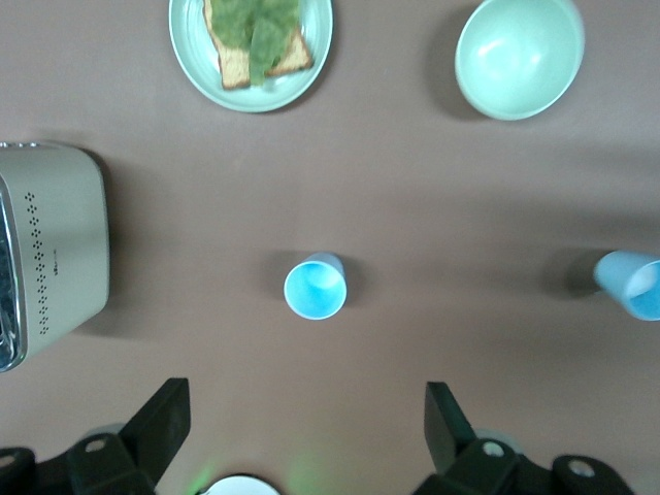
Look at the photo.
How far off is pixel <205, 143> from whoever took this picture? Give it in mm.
542 millimeters
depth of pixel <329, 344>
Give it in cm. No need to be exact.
61 centimeters
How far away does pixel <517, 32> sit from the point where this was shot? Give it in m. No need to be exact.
0.47 meters
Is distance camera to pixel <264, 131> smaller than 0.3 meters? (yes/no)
no
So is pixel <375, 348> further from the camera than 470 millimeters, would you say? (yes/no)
yes
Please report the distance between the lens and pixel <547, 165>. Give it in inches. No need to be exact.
21 inches
